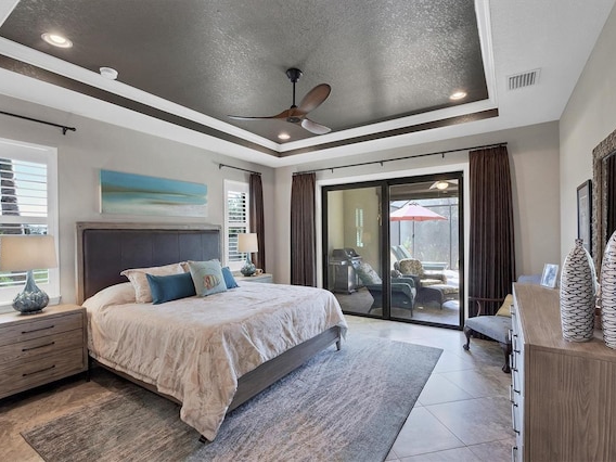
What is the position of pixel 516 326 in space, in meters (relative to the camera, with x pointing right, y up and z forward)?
(1.18, -0.54, 1.82)

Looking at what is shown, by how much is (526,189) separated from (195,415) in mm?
4239

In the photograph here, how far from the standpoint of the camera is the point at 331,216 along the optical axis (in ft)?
18.9

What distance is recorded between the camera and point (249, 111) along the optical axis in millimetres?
3908

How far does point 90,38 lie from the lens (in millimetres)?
2444

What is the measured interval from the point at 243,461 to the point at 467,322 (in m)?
2.92

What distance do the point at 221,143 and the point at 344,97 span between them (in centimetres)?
194

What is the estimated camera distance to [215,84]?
10.6ft

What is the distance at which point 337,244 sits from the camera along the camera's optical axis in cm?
568

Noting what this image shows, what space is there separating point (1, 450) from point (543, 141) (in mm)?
5684

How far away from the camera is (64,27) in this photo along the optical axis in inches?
91.3

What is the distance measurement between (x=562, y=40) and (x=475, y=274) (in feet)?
8.96

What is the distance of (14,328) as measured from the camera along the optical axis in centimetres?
264

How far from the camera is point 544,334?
1.24 metres

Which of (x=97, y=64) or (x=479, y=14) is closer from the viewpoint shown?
(x=479, y=14)

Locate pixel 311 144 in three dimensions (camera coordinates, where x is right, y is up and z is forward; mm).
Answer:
(62, 1383, 5172)

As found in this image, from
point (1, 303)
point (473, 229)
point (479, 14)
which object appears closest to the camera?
point (479, 14)

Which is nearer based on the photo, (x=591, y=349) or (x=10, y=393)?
(x=591, y=349)

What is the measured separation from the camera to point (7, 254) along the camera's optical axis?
104 inches

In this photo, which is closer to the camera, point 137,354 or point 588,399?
point 588,399

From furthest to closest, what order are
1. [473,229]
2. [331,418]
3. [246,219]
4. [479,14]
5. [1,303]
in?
[246,219], [473,229], [1,303], [331,418], [479,14]

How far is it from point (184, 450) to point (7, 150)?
3104mm

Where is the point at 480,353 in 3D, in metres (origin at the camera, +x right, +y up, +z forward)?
(1.99, -1.40, 3.70)
